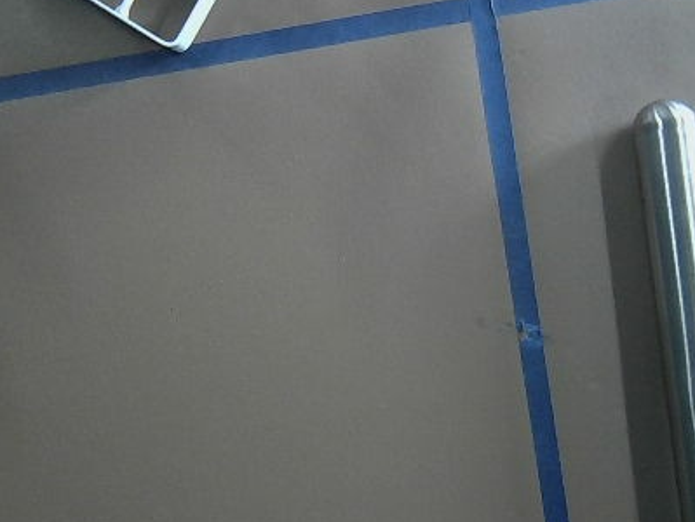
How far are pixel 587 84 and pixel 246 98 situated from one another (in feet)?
0.454

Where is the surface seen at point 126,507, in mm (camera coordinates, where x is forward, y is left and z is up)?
(350, 95, -106)

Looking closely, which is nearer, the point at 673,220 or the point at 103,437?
the point at 673,220

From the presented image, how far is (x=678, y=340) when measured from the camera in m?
0.312

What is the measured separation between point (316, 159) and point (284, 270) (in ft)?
0.157

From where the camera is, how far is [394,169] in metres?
0.332

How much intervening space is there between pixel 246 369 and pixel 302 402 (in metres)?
0.027

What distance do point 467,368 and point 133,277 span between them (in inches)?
5.70

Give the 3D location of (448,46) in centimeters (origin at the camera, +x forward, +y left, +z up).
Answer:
(32.6, -4.1, 8.7)

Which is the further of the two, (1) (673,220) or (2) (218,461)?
(2) (218,461)

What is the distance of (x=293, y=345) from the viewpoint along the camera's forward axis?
340 millimetres

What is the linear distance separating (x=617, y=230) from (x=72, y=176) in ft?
0.740

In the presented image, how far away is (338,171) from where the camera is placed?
0.333 meters

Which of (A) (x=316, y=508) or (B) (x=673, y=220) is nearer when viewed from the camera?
(B) (x=673, y=220)

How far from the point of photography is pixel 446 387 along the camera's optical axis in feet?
1.105

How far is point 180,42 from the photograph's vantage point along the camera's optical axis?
325mm

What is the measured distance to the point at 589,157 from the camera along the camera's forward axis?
0.326 meters

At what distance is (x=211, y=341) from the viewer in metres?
0.342

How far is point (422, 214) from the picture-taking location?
1.090 feet

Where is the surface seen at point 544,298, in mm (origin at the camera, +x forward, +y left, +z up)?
(331, -81, -15)

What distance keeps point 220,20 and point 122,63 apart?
44mm
